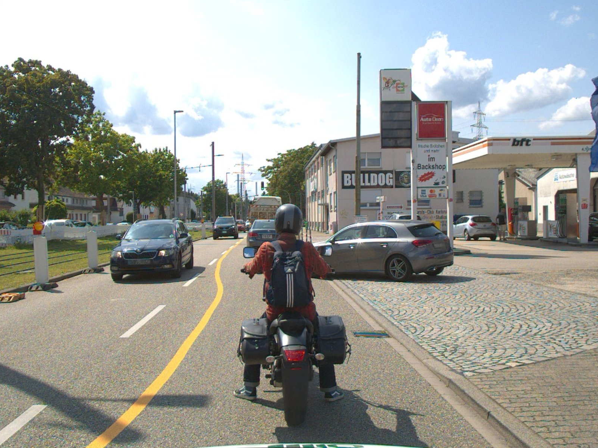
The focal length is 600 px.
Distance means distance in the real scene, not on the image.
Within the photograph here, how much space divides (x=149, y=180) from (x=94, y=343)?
6753 centimetres

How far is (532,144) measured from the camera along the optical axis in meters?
28.9

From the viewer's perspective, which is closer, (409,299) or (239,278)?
(409,299)

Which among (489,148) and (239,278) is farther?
(489,148)

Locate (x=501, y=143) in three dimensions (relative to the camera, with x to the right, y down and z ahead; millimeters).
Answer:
(9600, -3650, 28844)

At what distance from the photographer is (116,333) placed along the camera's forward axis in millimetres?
8214

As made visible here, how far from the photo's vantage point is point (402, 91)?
25565 mm

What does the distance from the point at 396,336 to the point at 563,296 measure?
4.31 meters

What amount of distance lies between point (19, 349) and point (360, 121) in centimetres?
3142

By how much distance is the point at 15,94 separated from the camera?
37400 millimetres

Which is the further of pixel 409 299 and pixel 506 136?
pixel 506 136

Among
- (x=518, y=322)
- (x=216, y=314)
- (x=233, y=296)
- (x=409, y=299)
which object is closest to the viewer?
(x=518, y=322)

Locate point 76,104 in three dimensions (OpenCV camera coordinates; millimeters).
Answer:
(-15364, -7894, 41272)

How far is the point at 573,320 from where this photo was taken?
8574 mm

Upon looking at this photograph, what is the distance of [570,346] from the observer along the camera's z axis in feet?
23.1

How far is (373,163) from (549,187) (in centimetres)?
1401

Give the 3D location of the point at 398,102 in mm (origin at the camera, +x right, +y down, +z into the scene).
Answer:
(4207, -4921, 25684)

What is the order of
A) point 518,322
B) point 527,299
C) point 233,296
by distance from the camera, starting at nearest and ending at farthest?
point 518,322, point 527,299, point 233,296

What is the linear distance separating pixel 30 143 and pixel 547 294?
35006 mm

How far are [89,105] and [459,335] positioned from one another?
38653 millimetres

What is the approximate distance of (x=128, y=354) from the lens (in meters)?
7.00

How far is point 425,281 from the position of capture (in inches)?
555

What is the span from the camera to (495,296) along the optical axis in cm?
1105
